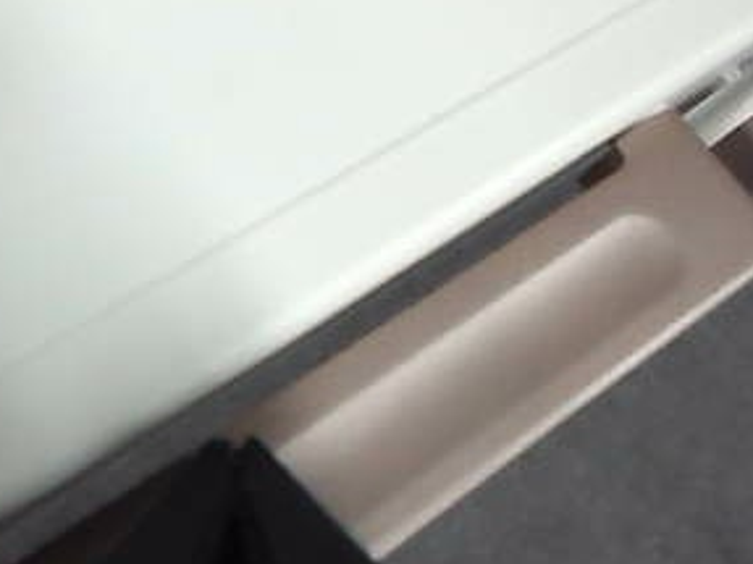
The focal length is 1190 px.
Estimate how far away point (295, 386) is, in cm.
14.5
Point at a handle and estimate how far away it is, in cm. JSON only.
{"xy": [526, 342], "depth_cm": 15.4}
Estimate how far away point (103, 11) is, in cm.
14.5
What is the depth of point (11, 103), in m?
0.138
